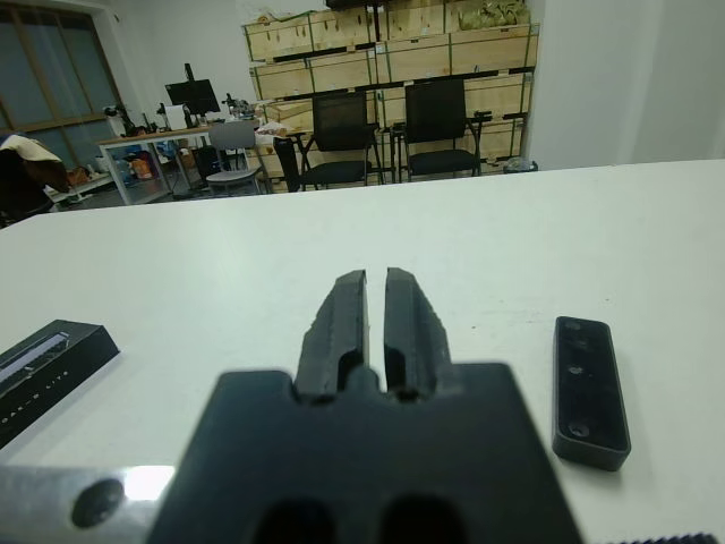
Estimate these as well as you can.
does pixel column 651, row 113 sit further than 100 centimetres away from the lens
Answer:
Yes
